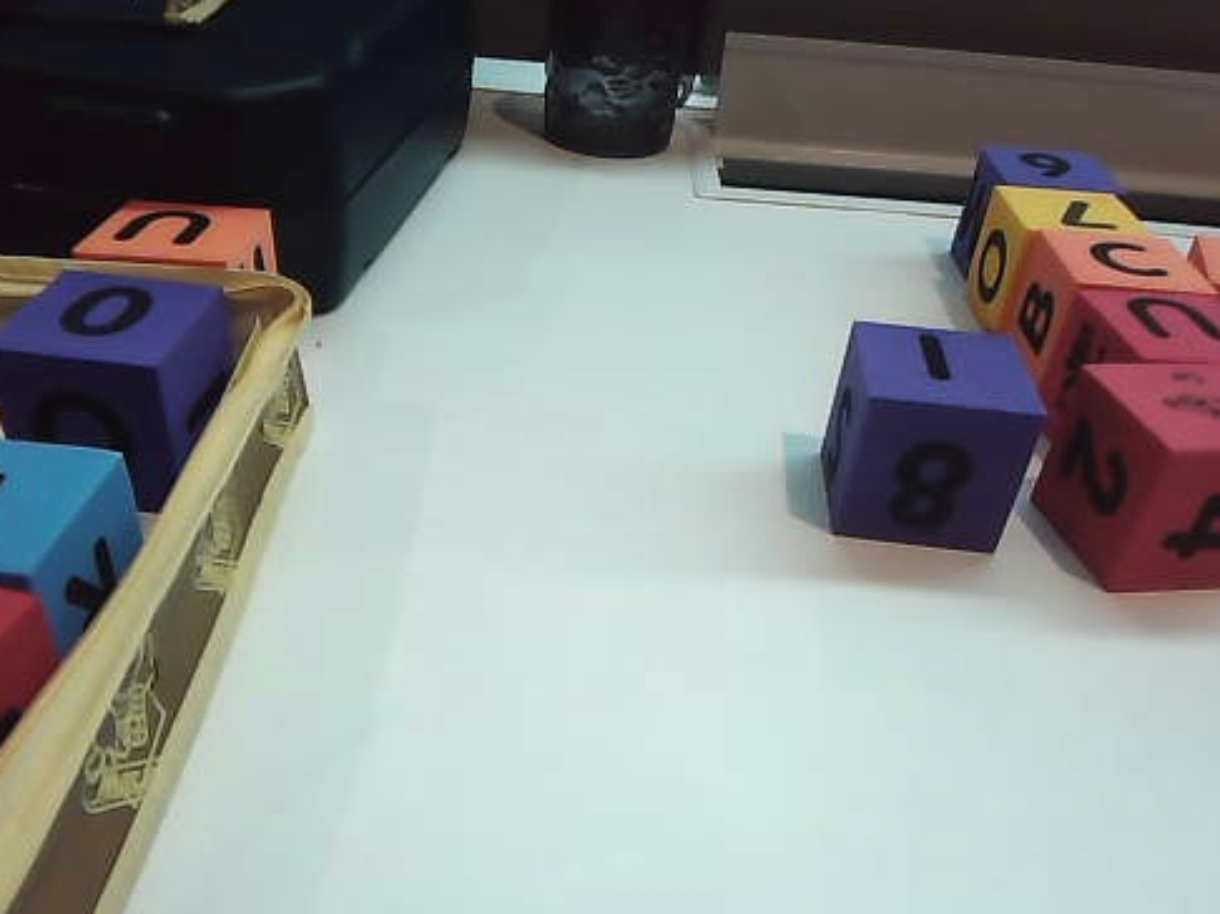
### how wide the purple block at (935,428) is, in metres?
Somewhere near 0.060 m.

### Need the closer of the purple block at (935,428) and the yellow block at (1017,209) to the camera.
The purple block sits closer.

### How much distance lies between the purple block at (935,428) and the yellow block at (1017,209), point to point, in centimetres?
Best guess: 17.9 cm.

